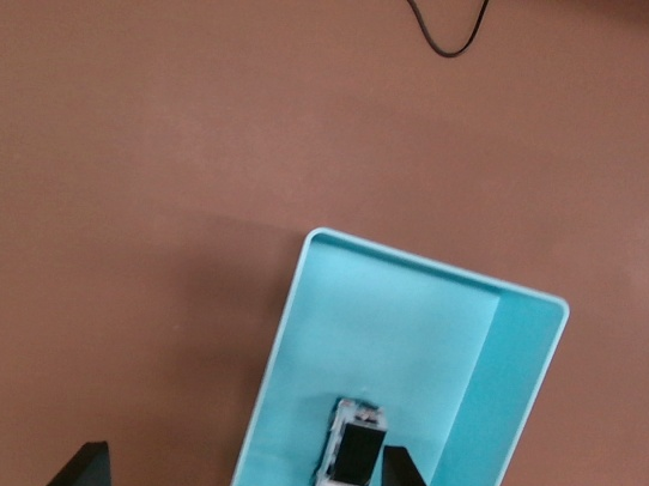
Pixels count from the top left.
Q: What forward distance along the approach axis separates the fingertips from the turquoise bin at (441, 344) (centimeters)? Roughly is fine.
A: 34 centimeters from the fingertips.
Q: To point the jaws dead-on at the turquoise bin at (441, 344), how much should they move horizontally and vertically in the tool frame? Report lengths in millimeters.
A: Shift 189 millimeters to the right and 40 millimeters down.
